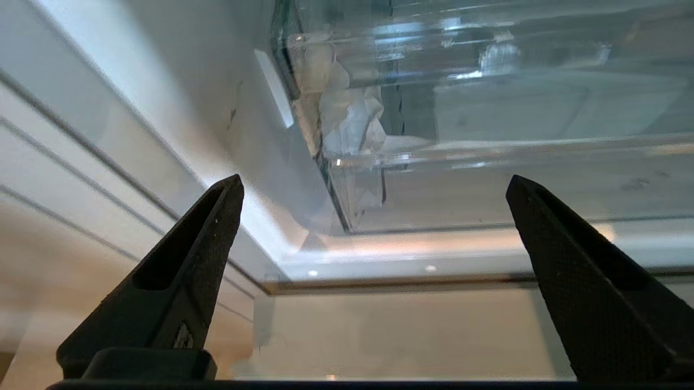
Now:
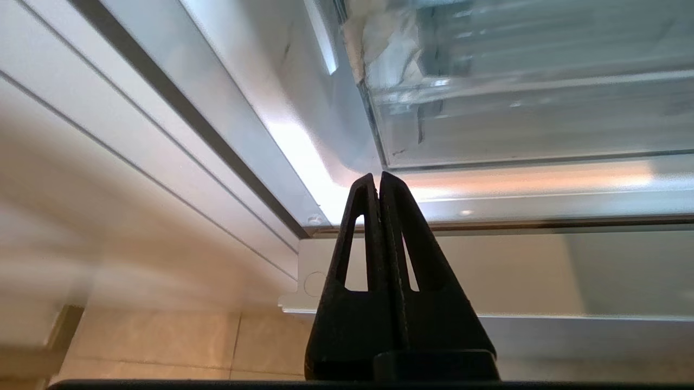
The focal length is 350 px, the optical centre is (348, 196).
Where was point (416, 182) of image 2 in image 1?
[382, 243]
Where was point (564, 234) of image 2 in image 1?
[529, 288]
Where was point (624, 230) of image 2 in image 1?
hidden
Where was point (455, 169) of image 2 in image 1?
[420, 229]
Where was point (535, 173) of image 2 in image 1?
[501, 234]
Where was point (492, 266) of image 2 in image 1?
[459, 327]
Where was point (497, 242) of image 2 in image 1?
[464, 301]
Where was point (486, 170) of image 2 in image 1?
[452, 231]
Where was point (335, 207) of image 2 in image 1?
[293, 266]
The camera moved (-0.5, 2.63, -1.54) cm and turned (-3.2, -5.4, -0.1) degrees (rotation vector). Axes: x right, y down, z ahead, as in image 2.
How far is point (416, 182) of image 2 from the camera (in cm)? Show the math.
Same point in image 1: (382, 243)
Lens distortion: small
With the camera's turn undone = (382, 243) rotated by (3.2, 5.4, 0.1) degrees = (415, 224)
Shift in y = 224 − 182 = 42 px
Pixels from centre = 224 − 196 = 28 px
Depth = (focal length × move down − pixels from centre × move ahead) / shift = (350 × 2.63 − 28 × (-1.54)) / 42 = (920.5 − (-43.12)) / 42 = 963.62 / 42 = 22.9 cm
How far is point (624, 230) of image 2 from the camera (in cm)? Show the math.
Same point in image 1: hidden, so can't triangulate
Depth ≈ 23.7 cm
